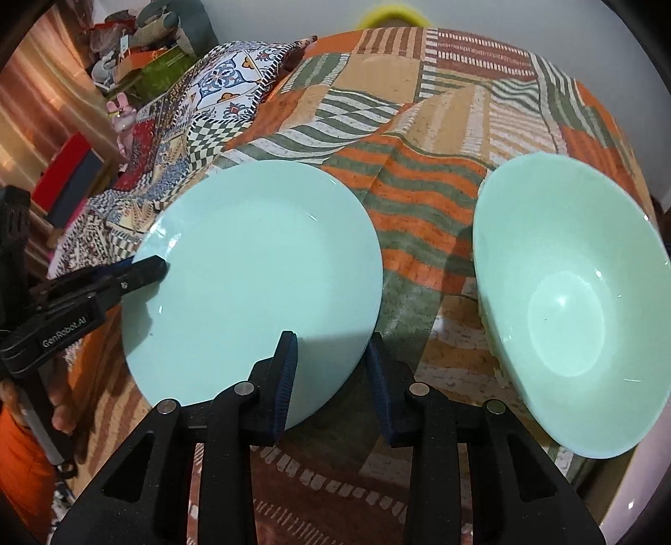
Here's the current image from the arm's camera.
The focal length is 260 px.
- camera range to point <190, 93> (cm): 36.0
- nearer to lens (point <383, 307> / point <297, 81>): point <383, 307>
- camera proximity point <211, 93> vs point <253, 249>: point <253, 249>
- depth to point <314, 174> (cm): 15.4
